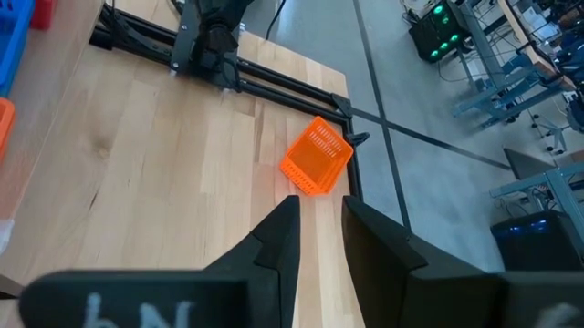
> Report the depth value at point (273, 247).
~0.07 meters
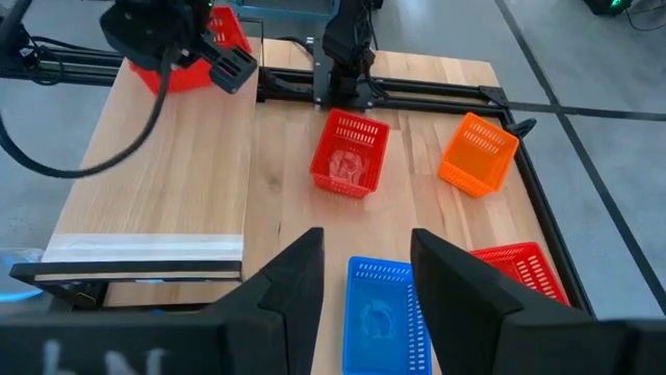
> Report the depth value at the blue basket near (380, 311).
~0.50 meters
